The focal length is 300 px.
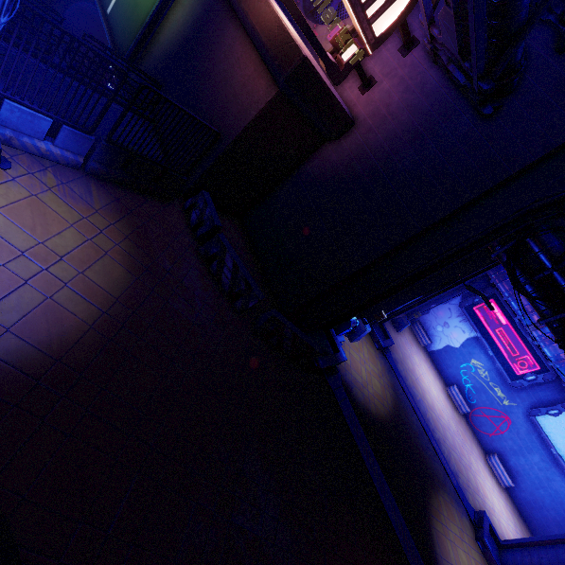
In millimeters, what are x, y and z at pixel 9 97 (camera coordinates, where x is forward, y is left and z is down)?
(6075, 5373, -3633)

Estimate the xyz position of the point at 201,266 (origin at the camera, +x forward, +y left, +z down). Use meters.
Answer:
(9.48, 2.53, -0.49)

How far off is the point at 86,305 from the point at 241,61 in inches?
333

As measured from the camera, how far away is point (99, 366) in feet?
18.7

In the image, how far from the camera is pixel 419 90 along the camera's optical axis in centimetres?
932

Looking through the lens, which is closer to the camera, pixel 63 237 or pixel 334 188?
pixel 63 237

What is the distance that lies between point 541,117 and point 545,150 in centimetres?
84

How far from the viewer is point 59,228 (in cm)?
656

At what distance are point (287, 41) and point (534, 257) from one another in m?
11.3

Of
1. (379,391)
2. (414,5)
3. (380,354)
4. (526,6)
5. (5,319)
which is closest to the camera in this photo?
(5,319)

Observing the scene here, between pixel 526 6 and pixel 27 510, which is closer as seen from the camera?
pixel 27 510

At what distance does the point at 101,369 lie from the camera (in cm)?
570

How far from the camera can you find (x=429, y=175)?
8958 mm

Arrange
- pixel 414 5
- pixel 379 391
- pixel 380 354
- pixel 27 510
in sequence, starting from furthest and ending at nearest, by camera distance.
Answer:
pixel 380 354, pixel 379 391, pixel 414 5, pixel 27 510

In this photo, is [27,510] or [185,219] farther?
[185,219]

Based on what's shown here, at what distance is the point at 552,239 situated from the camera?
10.4 meters

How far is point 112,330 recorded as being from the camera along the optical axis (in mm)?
6244

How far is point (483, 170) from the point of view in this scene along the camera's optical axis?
820cm

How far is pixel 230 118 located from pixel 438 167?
6.45 m

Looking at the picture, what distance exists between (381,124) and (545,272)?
7632mm

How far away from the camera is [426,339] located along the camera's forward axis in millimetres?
26435

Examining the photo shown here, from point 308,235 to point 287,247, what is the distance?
101 cm

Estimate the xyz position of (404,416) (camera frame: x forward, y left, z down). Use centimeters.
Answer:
(1549, -633, 697)
